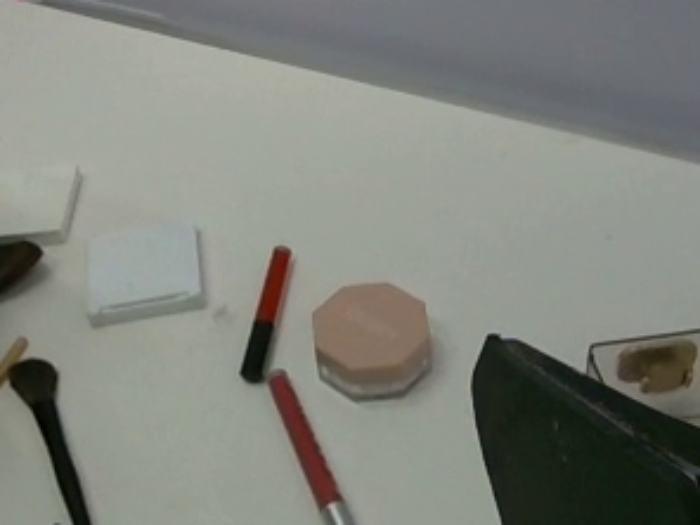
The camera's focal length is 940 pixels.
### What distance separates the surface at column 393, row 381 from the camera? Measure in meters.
Approximately 0.516 meters

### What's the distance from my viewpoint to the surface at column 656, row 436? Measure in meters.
Approximately 0.105 meters

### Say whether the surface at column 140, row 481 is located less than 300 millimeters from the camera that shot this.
Nope

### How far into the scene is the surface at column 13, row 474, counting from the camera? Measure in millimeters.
Approximately 500 millimeters

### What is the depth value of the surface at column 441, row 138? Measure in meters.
Approximately 0.689 meters

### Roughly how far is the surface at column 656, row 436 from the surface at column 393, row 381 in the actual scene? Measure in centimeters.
Approximately 41.3 centimeters

